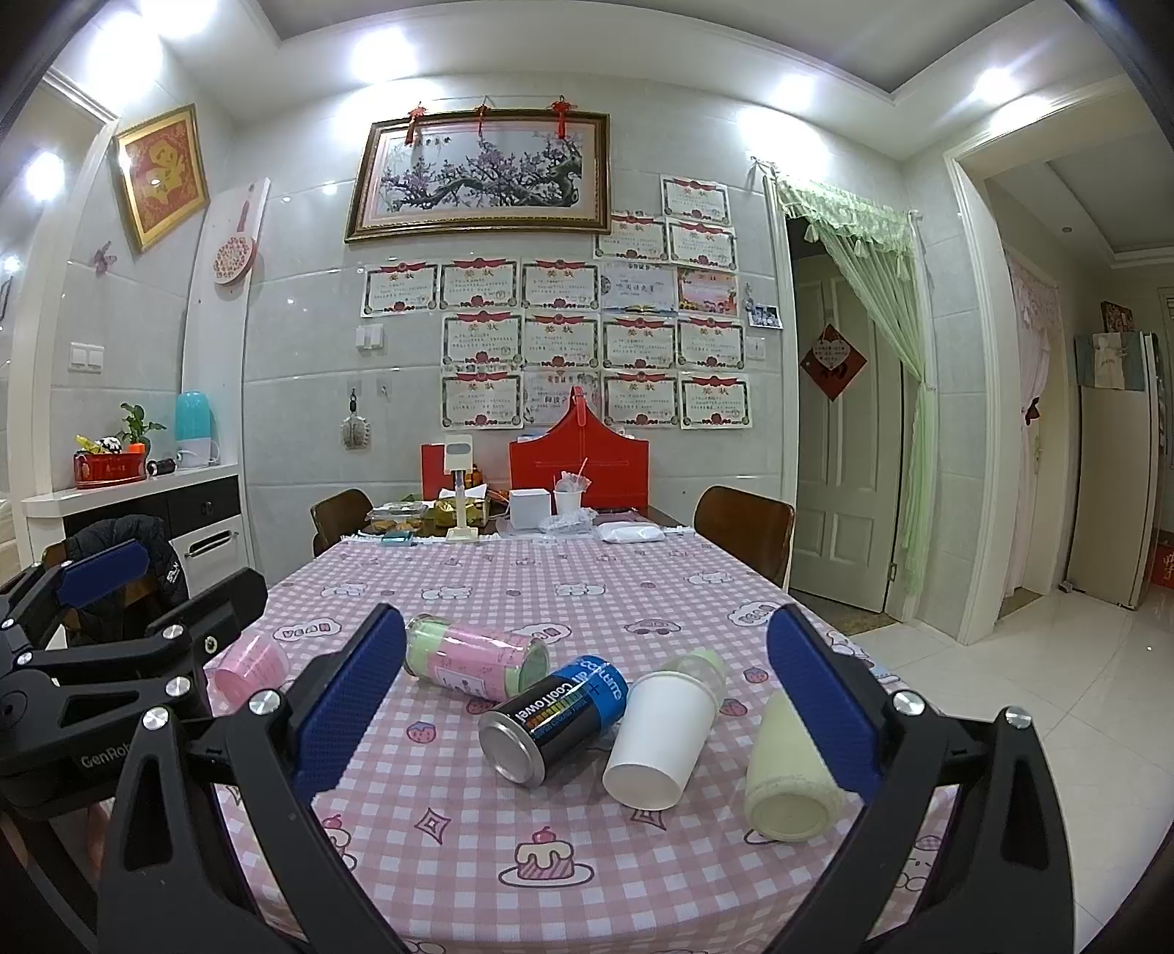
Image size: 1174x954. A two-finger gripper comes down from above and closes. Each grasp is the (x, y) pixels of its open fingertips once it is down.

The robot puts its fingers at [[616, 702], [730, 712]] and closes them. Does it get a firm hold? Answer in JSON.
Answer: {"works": true}

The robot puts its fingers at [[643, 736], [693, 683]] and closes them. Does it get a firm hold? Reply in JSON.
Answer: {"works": false, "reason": "too_narrow"}

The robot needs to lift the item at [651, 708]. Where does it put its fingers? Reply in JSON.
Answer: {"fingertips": [[612, 702], [726, 723]]}

